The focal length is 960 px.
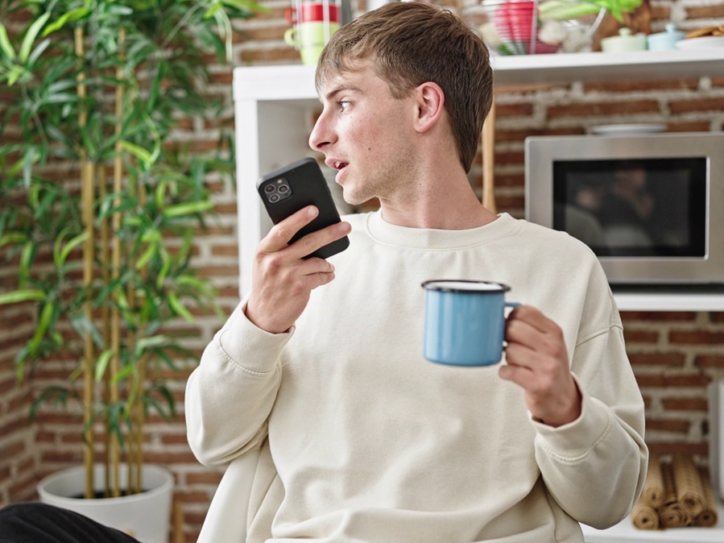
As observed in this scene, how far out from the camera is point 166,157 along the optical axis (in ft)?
8.43

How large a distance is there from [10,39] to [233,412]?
177 centimetres

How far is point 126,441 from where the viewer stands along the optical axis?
2.82 m

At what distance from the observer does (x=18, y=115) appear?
276 centimetres

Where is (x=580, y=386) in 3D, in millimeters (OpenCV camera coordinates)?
(257, 135, 1139)

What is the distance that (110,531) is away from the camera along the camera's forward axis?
113cm

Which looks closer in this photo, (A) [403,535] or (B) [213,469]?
(A) [403,535]

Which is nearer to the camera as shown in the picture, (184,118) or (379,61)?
(379,61)

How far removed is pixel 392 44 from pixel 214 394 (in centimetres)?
57

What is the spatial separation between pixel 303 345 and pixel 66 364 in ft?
5.45

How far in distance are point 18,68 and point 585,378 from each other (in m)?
1.66

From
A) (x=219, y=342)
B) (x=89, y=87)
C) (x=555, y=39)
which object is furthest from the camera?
(x=89, y=87)

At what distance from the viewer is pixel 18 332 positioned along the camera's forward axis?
2785mm

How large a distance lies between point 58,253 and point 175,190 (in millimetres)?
347

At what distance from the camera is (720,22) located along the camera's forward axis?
241 centimetres

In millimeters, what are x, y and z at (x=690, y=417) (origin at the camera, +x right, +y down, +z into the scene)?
(858, 382, 2528)

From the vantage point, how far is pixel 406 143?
143cm

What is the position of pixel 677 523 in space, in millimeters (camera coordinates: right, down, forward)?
(692, 552, 2122)

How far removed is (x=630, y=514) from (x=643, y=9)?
1214 mm

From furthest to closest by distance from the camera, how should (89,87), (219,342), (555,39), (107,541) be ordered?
(89,87) → (555,39) → (219,342) → (107,541)

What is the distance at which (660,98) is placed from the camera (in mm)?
2472

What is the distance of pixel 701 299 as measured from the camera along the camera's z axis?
206 centimetres

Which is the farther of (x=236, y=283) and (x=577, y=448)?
(x=236, y=283)
